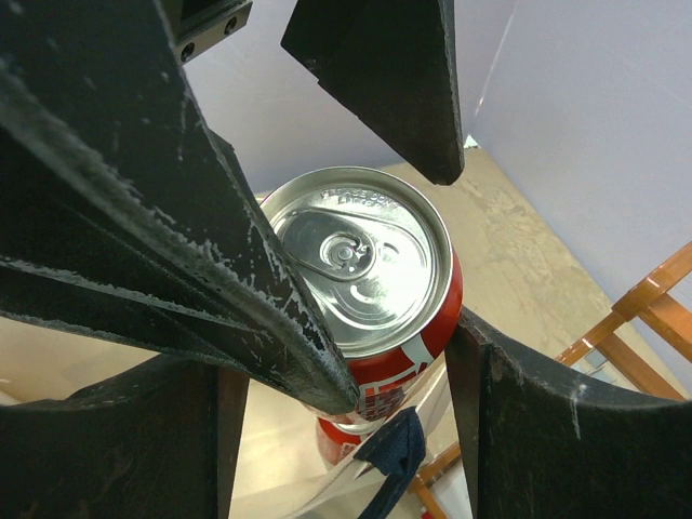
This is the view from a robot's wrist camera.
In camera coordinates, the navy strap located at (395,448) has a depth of 20 cm.
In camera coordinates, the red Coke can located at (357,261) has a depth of 11 cm.
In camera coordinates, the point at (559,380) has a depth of 8 cm.
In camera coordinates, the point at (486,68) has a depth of 68 cm.
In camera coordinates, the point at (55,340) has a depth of 30 cm.
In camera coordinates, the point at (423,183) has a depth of 68 cm.
